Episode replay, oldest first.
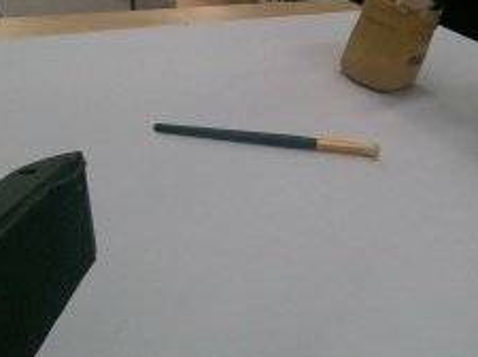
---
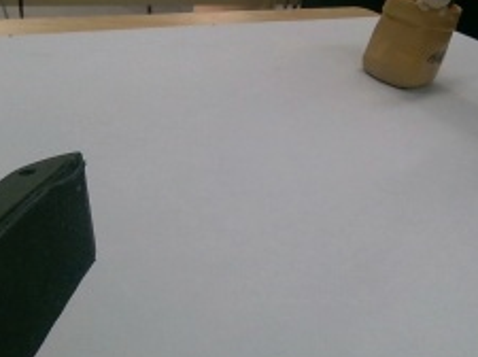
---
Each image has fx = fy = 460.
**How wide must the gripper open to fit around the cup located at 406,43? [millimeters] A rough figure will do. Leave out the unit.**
71

